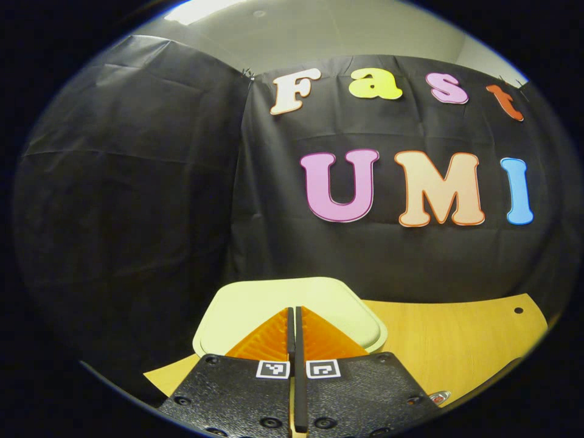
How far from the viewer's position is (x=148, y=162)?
46.6cm

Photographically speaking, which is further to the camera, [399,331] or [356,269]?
[356,269]

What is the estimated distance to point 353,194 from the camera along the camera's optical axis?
0.663 metres

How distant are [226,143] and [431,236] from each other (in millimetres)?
941

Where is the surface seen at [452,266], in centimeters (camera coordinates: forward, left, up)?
(49.9, -58.3, -19.4)

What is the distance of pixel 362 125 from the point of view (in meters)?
0.622

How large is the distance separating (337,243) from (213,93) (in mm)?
925

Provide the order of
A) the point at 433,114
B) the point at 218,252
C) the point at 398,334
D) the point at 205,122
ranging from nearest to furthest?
the point at 398,334, the point at 433,114, the point at 205,122, the point at 218,252

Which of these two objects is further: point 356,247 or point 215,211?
point 215,211

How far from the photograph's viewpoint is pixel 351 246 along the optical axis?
694 millimetres

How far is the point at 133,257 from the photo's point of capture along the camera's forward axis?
441 millimetres

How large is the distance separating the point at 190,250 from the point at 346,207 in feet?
2.035

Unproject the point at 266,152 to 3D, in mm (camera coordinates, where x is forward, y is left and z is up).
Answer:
(839, 121, 347)

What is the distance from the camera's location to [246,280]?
941 millimetres

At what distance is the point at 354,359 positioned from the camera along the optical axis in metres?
0.065

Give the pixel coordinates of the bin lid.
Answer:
[297,298]

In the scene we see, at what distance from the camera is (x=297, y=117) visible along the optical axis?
0.744 metres

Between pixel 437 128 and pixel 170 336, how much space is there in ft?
4.487
